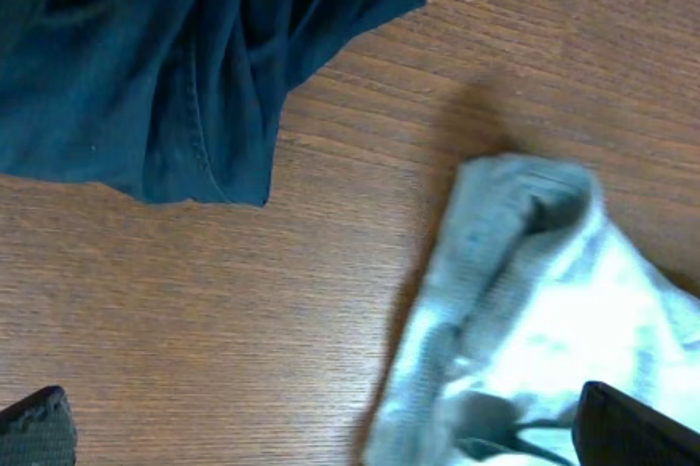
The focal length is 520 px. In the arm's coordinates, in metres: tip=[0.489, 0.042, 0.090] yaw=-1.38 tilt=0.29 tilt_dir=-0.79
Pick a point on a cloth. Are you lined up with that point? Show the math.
Cloth: at (547, 313)
Spot straight below the gripper: (259, 244)
Error right in the image ≈ 0.114 m
Error up in the image ≈ -0.033 m
Image right, in the arm's axes = (cos(yaw), sin(yaw)) = (cos(-1.38), sin(-1.38)) = (0.190, -0.982)
Image up, in the arm's axes = (-sin(yaw), cos(yaw)) = (0.982, 0.190)
Move = error right · image right + error up · image up = 0.114 · (0.190, -0.982) + (-0.033) · (0.982, 0.190) = (-0.011, -0.118) m
Target = tip + move = (0.489, 0.042) + (-0.011, -0.118) = (0.478, -0.076) m
Length of the move = √((-0.011)² + (-0.118)²) = 0.119 m
Lined up (within 0.02 m)? 0.119 ≥ 0.02, so no
